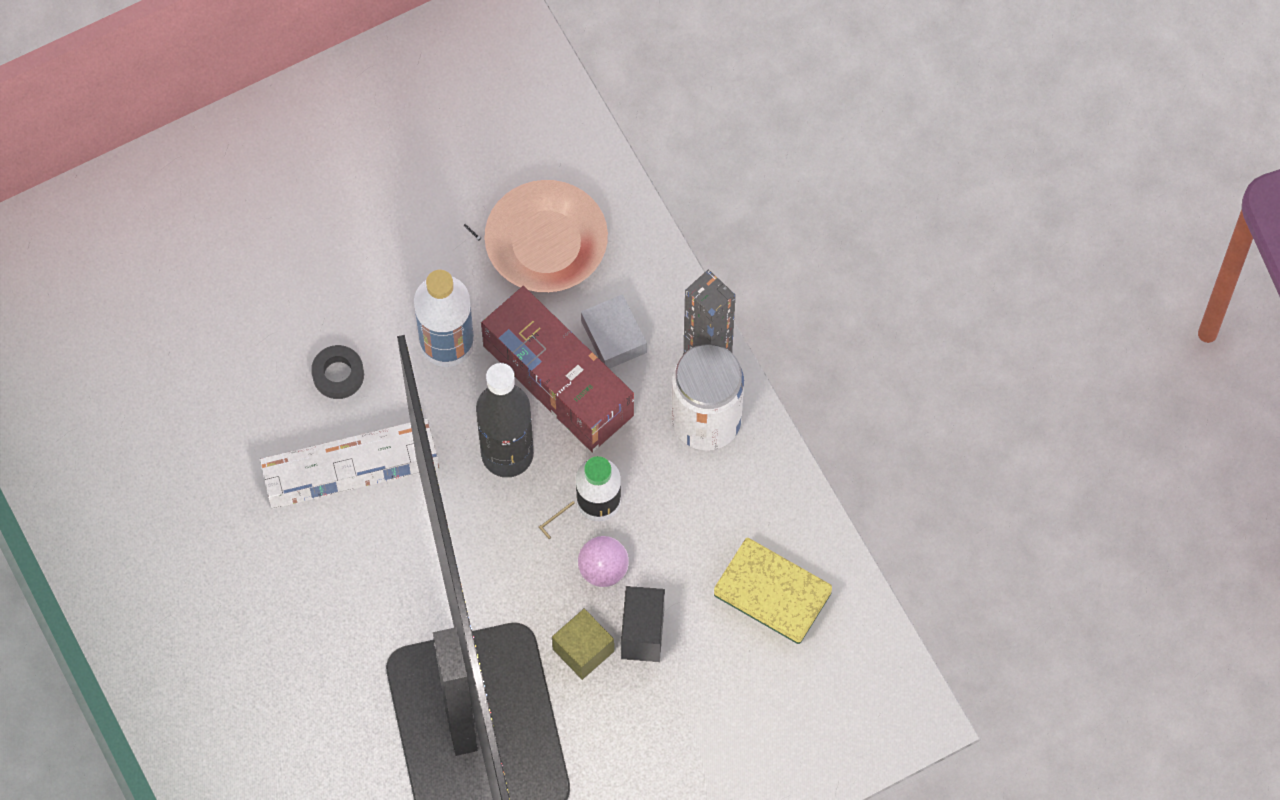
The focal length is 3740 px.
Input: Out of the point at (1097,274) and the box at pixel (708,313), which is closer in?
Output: box at pixel (708,313)
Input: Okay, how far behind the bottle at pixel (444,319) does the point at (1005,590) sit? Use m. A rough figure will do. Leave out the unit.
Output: 1.0
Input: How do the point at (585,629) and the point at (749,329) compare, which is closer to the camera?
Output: point at (585,629)
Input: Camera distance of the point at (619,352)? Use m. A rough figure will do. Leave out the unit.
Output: 4.3
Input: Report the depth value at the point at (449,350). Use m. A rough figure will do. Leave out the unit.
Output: 4.2
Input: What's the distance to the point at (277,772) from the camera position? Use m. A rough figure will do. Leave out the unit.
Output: 4.1
